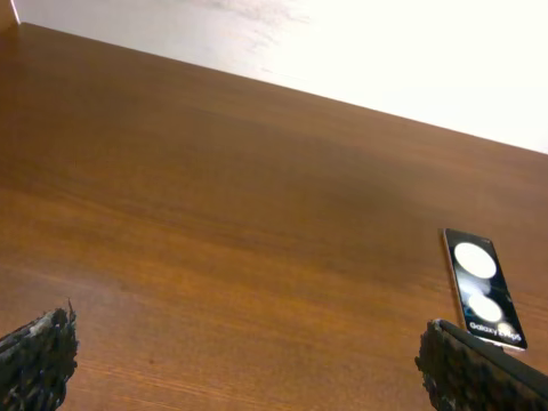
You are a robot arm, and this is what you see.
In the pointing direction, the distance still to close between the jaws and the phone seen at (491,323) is 25.7 centimeters.
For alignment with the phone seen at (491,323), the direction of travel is right.
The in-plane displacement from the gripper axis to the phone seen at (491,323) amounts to 27.8 centimeters to the right and 24.1 centimeters down.
